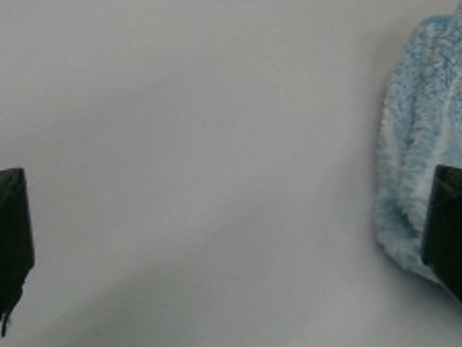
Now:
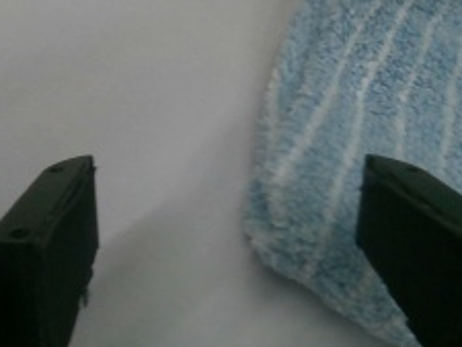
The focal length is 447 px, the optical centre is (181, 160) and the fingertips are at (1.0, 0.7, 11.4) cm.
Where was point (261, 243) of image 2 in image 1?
[403, 248]
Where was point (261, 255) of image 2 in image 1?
[402, 259]
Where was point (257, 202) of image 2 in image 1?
[389, 216]
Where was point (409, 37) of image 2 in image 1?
out of view
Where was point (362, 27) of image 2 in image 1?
[461, 74]
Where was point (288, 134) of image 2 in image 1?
[418, 158]
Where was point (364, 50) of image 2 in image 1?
out of view
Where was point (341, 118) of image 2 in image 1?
[458, 147]
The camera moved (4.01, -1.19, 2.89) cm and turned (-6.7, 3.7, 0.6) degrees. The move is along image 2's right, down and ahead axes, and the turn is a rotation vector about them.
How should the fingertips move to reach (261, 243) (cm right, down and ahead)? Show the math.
Match in image 1: (403, 248)
Lens distortion: small
Without the rotation = (403, 248) rotated by (6.7, -3.7, -0.6) degrees = (366, 191)
Shift in x = 366 - 261 = 105 px
Pixels from centre = 366 - 181 = 185 px
Depth = (focal length × move right - pixels from centre × move ahead) / shift = (447 × 4.01 - 185 × 2.89) / 105 = (1792.47 - 534.65) / 105 = 1257.82 / 105 = 12.0 cm
Right of the camera = (x - centre x) × depth / focal length = (261 - 181) × 12.0 / 447 = 2.1 cm
Down from the camera = (y - centre y) × depth / focal length = (243 - 160) × 12.0 / 447 = 2.2 cm
From the fingertips = (right, down, depth) - fingertips = (2.1, 2.2, 12.0) - (1.0, 0.7, 11.4) = (1.1, 1.5, 0.6) cm
Between the fingers? maybe
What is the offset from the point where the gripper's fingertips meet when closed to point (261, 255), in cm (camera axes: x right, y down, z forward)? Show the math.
Match in image 1: (402, 259)
Lens distortion: small
Without the rotation = (402, 259) rotated by (6.7, -3.7, -0.6) degrees = (364, 201)
Shift in x = 364 - 261 = 103 px
Pixels from centre = 364 - 181 = 183 px
Depth = (focal length × move right - pixels from centre × move ahead) / shift = (447 × 4.01 - 183 × 2.89) / 103 = (1792.47 - 528.87) / 103 = 1263.6 / 103 = 12.3 cm
Right of the camera = (x - centre x) × depth / focal length = (261 - 181) × 12.3 / 447 = 2.2 cm
Down from the camera = (y - centre y) × depth / focal length = (255 - 160) × 12.3 / 447 = 2.6 cm
From the fingertips = (right, down, depth) - fingertips = (2.2, 2.6, 12.3) - (1.0, 0.7, 11.4) = (1.2, 1.9, 0.9) cm
Between the fingers? no
